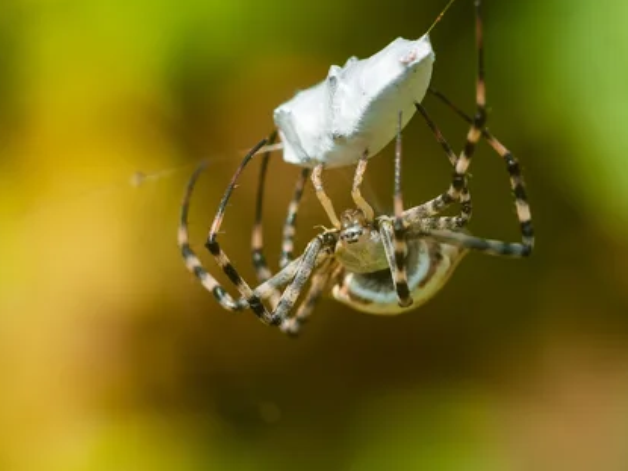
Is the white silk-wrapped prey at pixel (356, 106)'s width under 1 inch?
yes
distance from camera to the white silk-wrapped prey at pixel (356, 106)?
about 5.6 inches
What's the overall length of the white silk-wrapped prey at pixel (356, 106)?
about 0.8 inches
